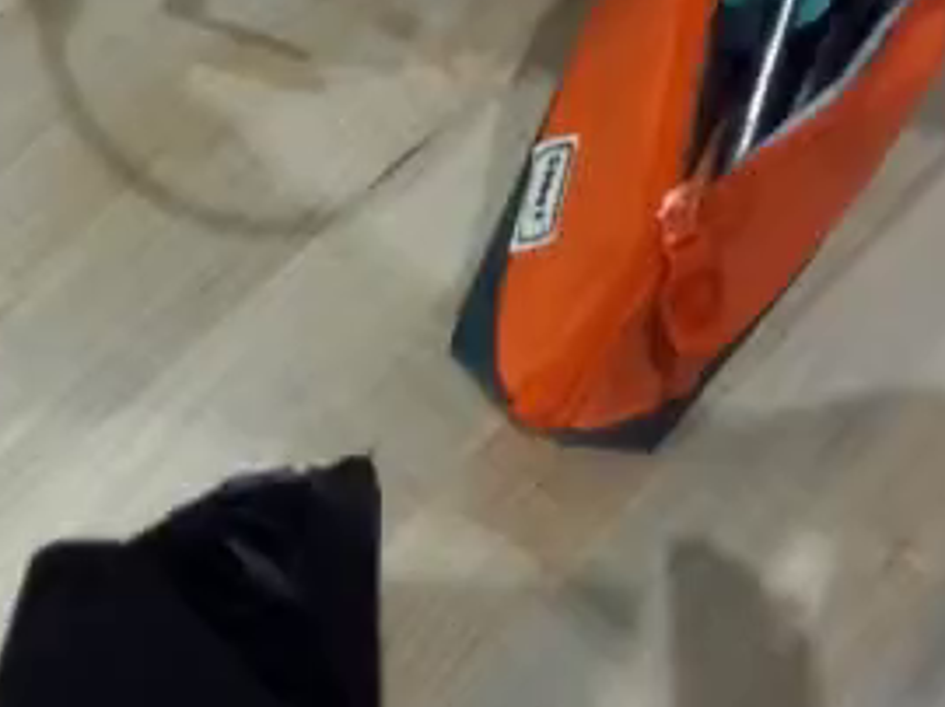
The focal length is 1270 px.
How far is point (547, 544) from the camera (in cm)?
41.2
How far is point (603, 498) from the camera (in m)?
0.417
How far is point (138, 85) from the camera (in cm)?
44.6
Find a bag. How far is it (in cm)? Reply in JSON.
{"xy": [649, 246], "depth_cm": 34.2}
